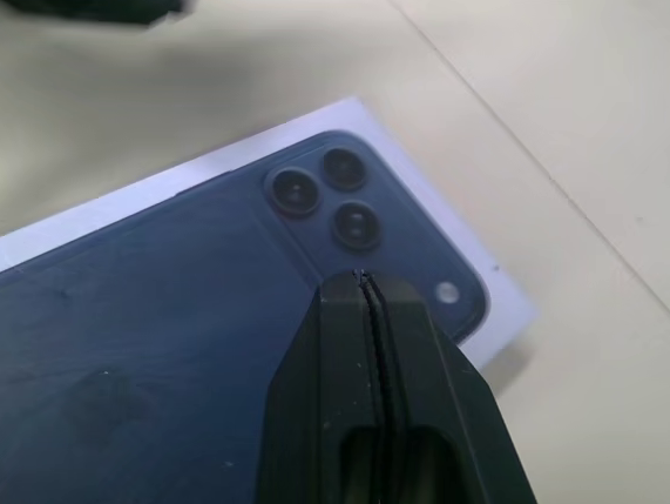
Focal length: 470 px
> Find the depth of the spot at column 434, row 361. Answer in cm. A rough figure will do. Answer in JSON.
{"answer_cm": 7}
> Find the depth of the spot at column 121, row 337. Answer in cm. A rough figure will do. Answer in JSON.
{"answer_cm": 10}
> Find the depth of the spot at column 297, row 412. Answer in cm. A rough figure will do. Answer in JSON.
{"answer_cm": 6}
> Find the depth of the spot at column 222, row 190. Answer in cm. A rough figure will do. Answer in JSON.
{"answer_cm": 14}
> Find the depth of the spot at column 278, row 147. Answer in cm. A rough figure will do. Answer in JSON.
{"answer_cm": 16}
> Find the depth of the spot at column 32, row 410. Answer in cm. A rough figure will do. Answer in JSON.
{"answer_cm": 9}
